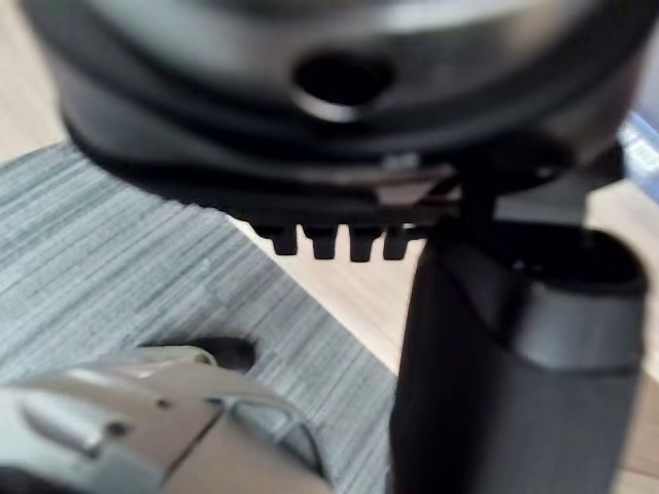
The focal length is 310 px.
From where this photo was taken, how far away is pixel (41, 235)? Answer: 49 cm
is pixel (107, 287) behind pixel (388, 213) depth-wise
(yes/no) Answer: yes
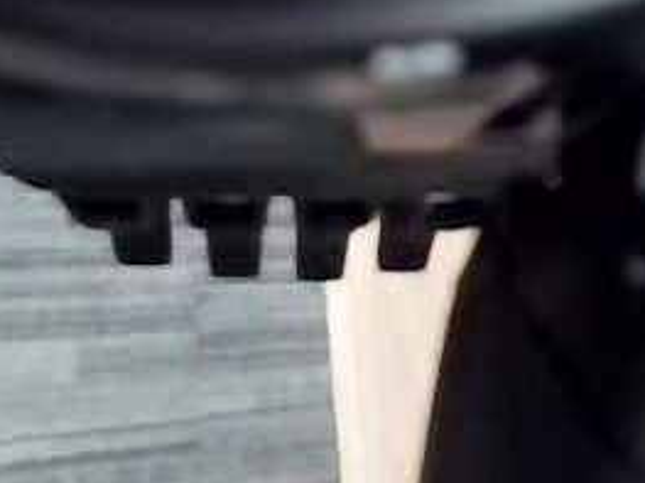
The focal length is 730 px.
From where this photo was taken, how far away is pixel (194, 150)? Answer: 6 cm
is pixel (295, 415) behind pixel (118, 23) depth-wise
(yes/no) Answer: yes
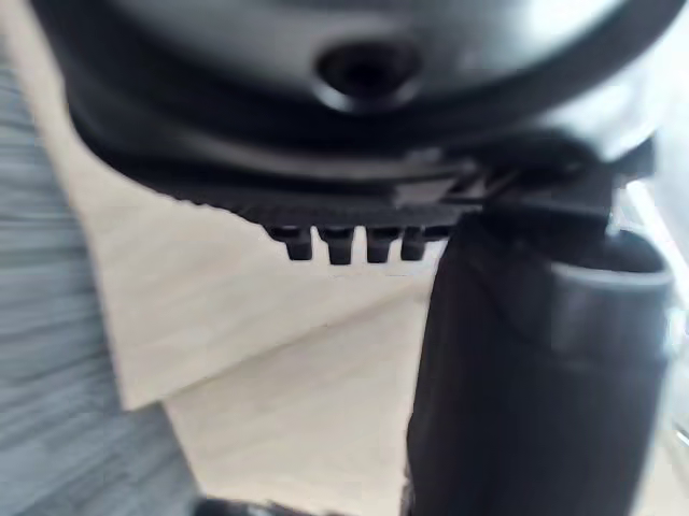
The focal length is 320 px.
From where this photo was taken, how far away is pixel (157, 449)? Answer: 65 cm
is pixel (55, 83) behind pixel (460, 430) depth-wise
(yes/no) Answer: yes
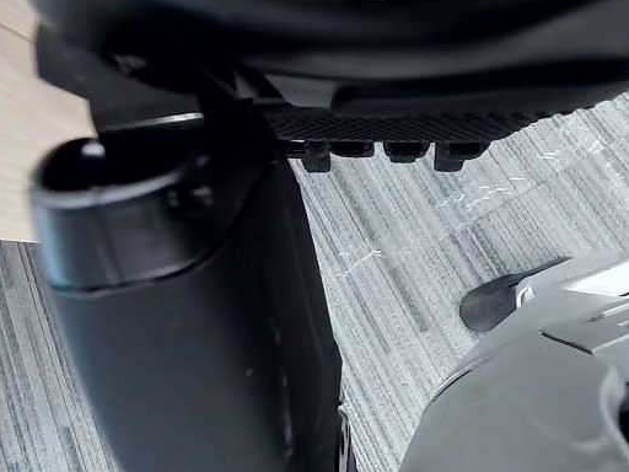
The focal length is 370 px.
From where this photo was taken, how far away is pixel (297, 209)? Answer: 7 cm
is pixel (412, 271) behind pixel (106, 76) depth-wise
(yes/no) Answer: yes
